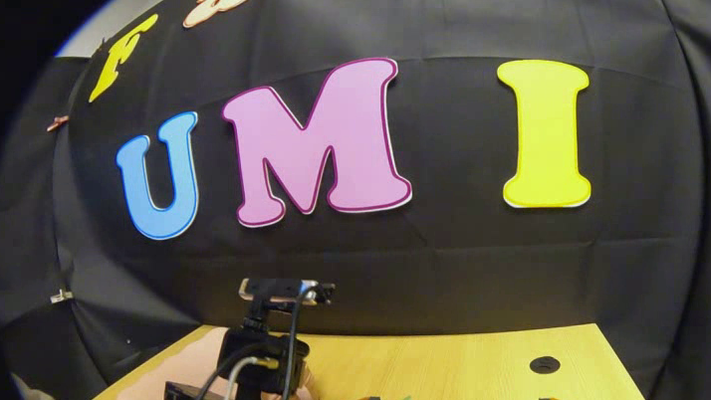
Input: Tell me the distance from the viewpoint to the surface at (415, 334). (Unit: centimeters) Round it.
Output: roughly 63 centimeters
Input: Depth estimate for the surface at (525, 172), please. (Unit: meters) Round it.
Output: roughly 0.49 meters
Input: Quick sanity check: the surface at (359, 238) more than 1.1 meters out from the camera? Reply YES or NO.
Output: NO
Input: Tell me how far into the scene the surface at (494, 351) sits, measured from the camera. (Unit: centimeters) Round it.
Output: roughly 50 centimeters
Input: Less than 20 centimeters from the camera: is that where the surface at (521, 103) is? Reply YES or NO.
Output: NO
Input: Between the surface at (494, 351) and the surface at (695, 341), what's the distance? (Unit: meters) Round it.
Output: roughly 0.49 meters
